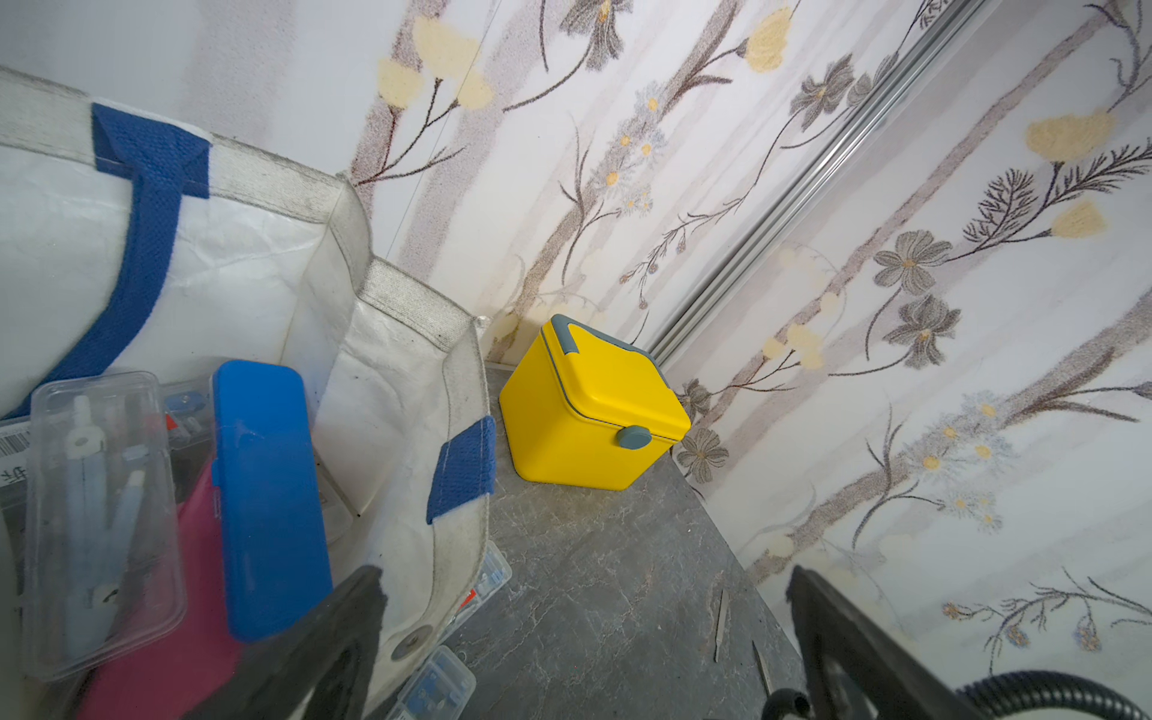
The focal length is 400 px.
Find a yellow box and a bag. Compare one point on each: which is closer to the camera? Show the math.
Yellow box: at (594, 413), depth ≈ 44.4 cm
Bag: at (270, 286), depth ≈ 25.5 cm
Depths: 25.5 < 44.4
Closer: bag
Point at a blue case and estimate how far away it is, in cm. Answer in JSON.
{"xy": [278, 576], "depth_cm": 21.7}
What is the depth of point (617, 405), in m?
0.455
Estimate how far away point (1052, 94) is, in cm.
57.0
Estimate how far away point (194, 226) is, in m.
0.215
